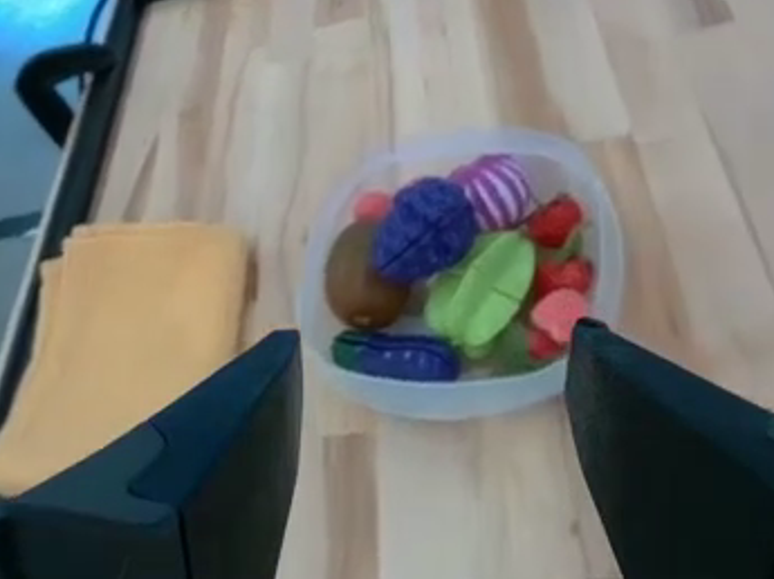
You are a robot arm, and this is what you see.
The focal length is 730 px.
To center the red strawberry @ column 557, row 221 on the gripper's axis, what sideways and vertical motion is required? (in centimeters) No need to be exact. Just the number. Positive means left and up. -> [-10, -8]
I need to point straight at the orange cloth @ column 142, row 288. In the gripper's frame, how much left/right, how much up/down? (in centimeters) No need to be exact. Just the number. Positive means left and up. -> [15, -14]
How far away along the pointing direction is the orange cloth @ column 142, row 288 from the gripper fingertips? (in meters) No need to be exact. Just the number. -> 0.33
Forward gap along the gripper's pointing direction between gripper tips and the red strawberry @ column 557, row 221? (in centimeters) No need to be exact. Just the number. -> 29
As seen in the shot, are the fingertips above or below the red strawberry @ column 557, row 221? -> below
